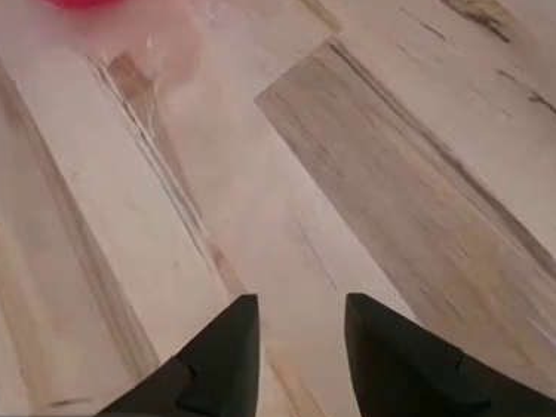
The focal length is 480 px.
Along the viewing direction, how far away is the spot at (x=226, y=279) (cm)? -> 18.1 cm
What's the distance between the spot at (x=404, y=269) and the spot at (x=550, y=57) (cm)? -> 8.4 cm
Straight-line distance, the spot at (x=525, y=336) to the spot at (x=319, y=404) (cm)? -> 6.9 cm
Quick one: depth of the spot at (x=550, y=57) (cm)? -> 16.2 cm
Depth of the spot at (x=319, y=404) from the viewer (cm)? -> 16.2 cm
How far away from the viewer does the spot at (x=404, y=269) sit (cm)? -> 16.2 cm
